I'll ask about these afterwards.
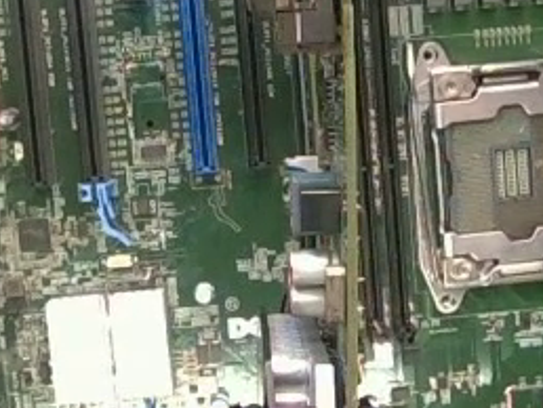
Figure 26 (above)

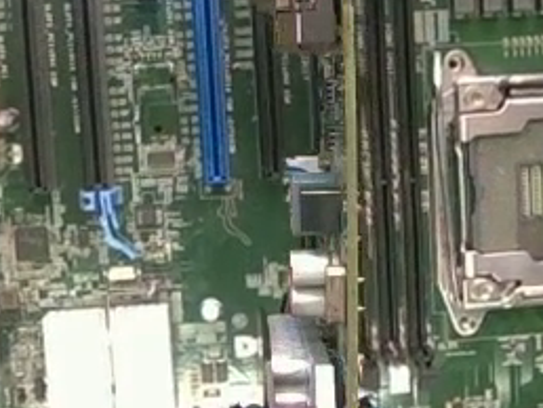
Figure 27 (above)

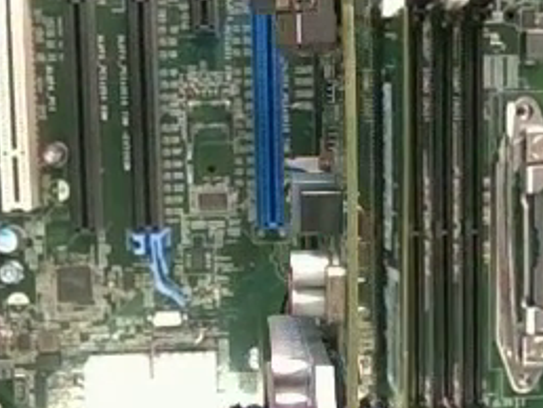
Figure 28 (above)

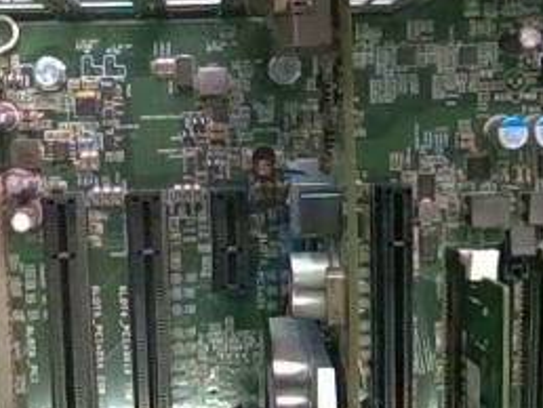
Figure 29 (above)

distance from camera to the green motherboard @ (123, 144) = 0.207 metres
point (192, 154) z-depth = 0.208 metres
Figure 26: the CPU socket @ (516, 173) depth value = 0.315 metres
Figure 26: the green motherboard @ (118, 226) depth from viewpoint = 0.312 metres
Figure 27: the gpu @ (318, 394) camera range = 0.139 metres
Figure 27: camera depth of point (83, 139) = 0.283 metres
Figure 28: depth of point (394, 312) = 0.284 metres
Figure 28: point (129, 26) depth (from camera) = 0.266 metres
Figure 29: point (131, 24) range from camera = 0.204 metres
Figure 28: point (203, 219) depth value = 0.280 metres
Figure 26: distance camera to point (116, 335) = 0.311 metres
